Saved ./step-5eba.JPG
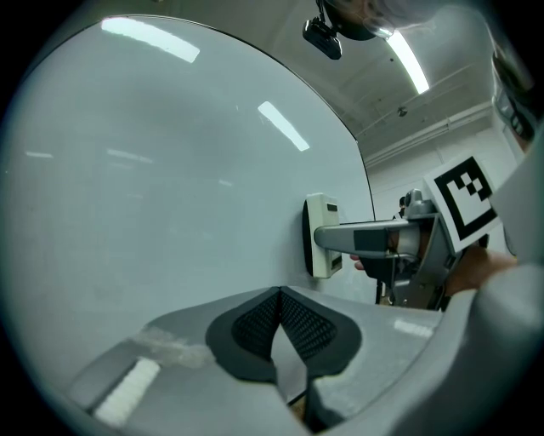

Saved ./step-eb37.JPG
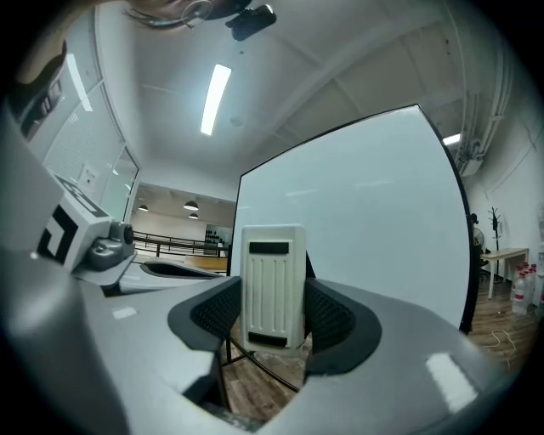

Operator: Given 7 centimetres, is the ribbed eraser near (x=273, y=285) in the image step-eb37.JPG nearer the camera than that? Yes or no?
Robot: No.
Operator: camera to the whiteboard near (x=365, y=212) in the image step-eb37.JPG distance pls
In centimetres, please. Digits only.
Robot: 41.5
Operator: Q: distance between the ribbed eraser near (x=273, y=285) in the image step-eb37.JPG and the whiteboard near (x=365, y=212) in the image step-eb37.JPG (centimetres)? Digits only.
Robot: 47.9
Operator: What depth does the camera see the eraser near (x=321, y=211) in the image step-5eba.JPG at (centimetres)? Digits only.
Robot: 15.7
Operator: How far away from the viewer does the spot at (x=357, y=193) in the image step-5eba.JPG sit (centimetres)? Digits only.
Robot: 40.5
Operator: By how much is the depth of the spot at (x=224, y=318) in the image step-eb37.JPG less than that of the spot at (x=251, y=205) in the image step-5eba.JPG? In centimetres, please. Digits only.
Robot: 8.1
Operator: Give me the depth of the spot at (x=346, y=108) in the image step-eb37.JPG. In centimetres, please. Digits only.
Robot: 209.1
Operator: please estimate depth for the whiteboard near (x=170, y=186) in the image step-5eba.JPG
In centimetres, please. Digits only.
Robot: 9.6
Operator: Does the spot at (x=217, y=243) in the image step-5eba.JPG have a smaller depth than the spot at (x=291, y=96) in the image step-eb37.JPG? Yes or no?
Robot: Yes.
